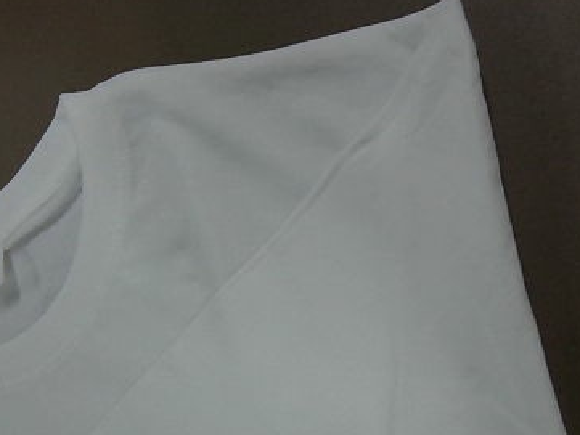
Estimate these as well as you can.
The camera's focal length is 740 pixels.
(1) From the spot at pixel (191,36), how far is the spot at pixel (7,182) in mm?
Solution: ~131 mm
(2) From the spot at pixel (564,10), how far is the spot at pixel (249,294) in mm?
Solution: ~173 mm
(3) From the spot at pixel (468,292), how far is the spot at pixel (203,101) in mm?
Solution: ~152 mm
(4) Depth of the spot at pixel (249,294) from the viewer in mm?
Solution: ~329 mm
(5) Estimate the distance between the camera and the spot at pixel (201,89). [mm]
Solution: ~350 mm
(6) what is distance of the spot at pixel (191,36) to the camera
[mm]
Solution: ~357 mm
(7) Checking: how far is the spot at pixel (7,182) from my camera right now in mm?
Solution: ~400 mm
